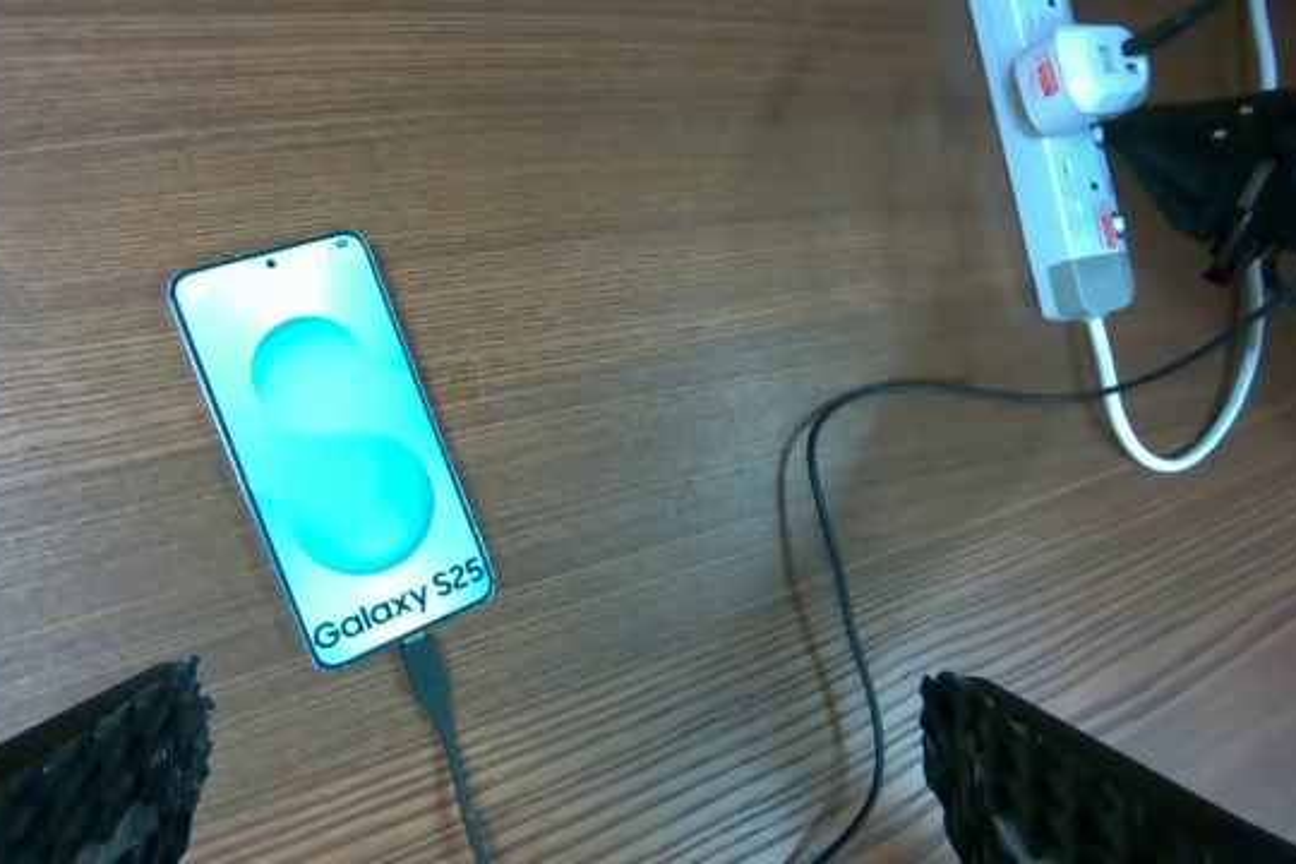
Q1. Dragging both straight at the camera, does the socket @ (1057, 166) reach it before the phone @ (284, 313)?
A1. No.

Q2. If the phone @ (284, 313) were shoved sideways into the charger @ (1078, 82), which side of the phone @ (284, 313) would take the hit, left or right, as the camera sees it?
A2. Right.

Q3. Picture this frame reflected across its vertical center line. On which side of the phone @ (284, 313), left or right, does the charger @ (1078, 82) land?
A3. Left.

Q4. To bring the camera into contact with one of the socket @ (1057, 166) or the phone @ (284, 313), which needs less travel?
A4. The phone.

